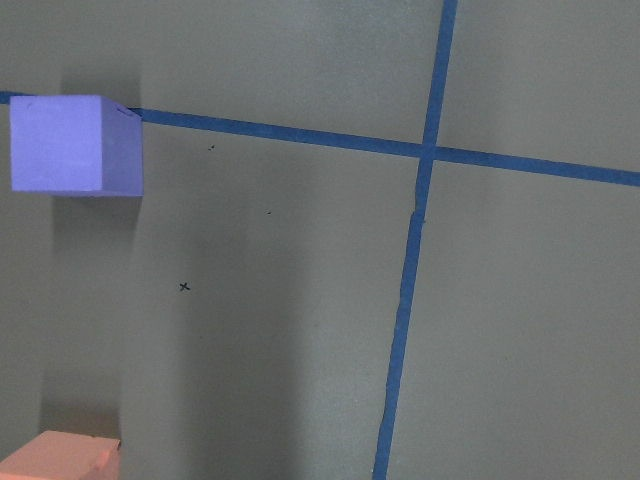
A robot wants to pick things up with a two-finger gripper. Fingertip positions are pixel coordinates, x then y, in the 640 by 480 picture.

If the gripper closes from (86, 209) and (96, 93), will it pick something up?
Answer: Yes

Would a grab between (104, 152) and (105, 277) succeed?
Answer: No

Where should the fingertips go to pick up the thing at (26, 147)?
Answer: [[47, 203], [125, 100]]

